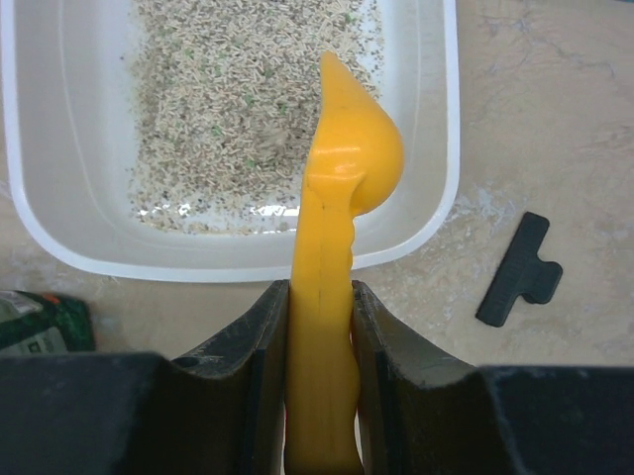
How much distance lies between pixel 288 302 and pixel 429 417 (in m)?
0.082

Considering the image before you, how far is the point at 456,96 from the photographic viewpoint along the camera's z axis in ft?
0.812

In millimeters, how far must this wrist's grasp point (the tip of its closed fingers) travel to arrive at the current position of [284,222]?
174

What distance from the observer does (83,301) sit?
302 mm

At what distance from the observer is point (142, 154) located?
0.310 m

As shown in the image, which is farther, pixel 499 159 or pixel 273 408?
pixel 499 159

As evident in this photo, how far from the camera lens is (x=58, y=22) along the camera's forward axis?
0.878ft

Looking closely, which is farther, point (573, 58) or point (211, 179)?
point (573, 58)

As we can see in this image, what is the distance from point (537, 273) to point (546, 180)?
83mm

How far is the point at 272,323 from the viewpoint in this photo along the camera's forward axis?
99 mm

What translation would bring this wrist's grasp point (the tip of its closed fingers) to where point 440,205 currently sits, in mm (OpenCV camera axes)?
(73, -42, 94)

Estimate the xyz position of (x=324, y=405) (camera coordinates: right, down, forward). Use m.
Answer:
(0.000, 0.044, 0.106)

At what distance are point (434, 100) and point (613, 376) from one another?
265mm

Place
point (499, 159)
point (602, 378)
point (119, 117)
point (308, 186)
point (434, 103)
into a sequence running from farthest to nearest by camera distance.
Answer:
point (499, 159) > point (119, 117) > point (434, 103) > point (308, 186) > point (602, 378)

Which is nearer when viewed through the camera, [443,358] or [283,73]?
[443,358]

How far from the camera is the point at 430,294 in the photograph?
323 millimetres

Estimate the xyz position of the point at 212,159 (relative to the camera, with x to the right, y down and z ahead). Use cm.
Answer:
(-9.1, -6.8, 31.4)

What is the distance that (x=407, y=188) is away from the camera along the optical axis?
11.94 inches

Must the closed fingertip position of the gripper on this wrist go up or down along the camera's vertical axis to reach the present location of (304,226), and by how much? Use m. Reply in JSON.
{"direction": "up", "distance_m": 0.025}

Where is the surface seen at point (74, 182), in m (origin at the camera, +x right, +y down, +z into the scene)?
(-0.173, -0.042, 0.267)

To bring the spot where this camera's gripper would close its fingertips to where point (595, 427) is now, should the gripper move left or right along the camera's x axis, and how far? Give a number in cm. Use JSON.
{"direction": "right", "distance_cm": 2.3}

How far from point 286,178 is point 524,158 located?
0.672ft

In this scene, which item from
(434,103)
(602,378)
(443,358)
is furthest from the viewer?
(434,103)

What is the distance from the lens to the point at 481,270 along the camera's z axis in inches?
12.86

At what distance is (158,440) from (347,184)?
135 mm

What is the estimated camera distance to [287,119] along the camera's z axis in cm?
32.0
